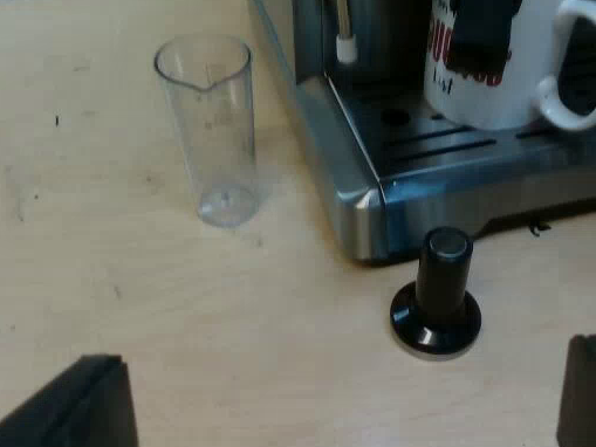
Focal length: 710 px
camera to pixel [24, 275] longer than camera to pixel [59, 101]? (Y/N)
Answer:
N
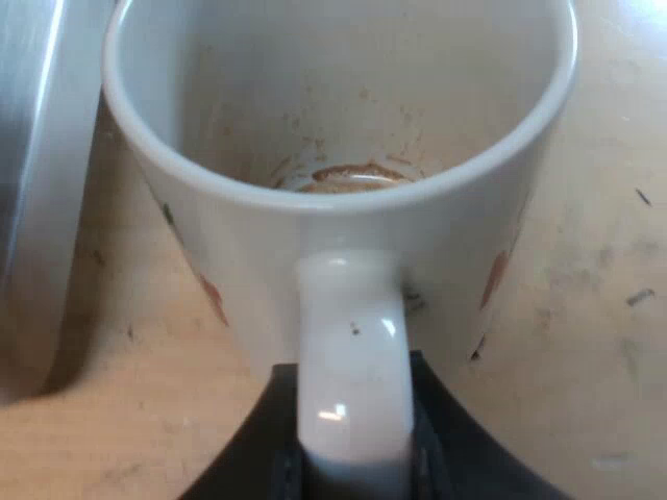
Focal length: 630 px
camera to pixel [535, 65] longer than camera to pixel [500, 465]? (Y/N)
Answer:
Y
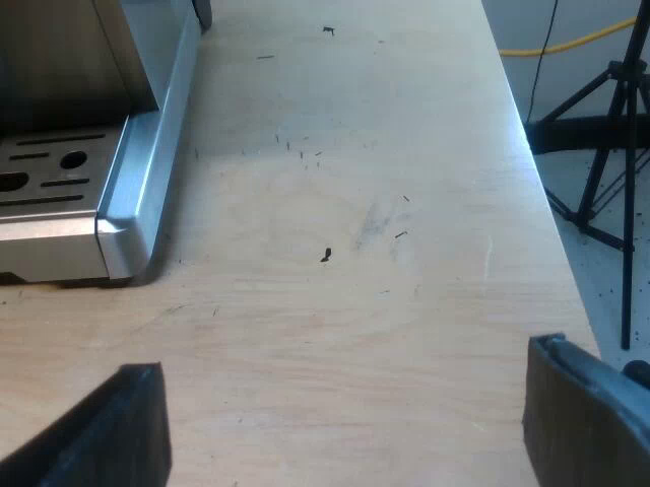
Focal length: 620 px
camera to pixel [559, 323] longer than camera to pixel [64, 72]? (Y/N)
Answer:
N
